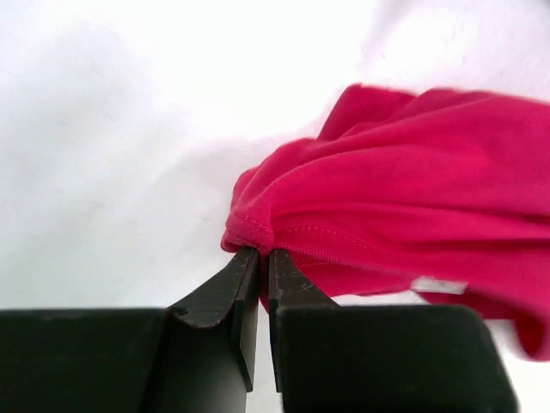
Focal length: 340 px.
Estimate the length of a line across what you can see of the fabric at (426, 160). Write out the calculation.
Actual span: about 13.1 cm
Edges: (386, 291), (449, 89)
Apparent span = sqrt((449 - 386)^2 + (291 - 89)^2) = 212 px
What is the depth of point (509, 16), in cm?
23.8
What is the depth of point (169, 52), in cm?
24.3
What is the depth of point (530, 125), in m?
0.18
